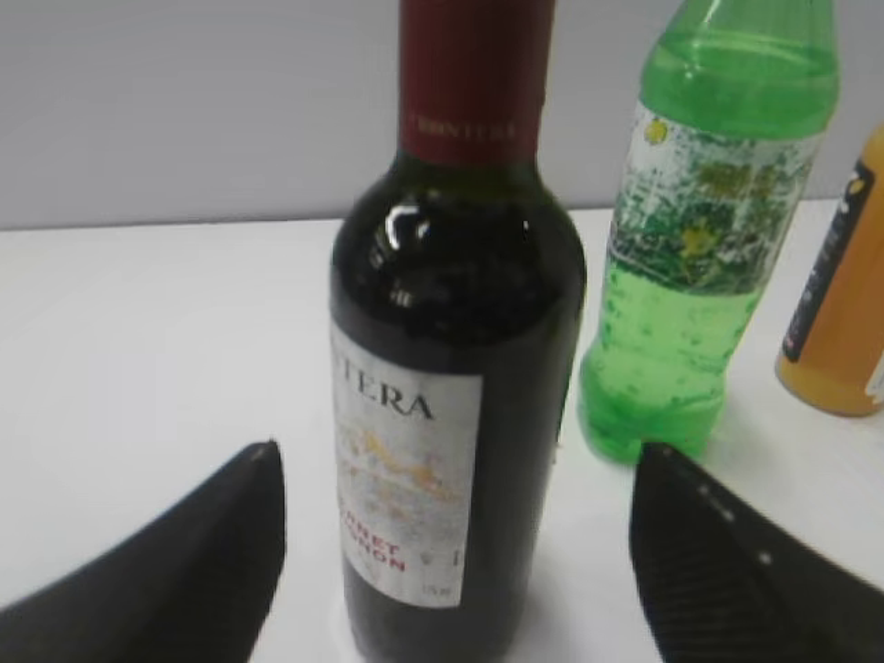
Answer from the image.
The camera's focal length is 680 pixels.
claw tip to the wine bottle at pixel column 450, row 361 distance: 3 centimeters.
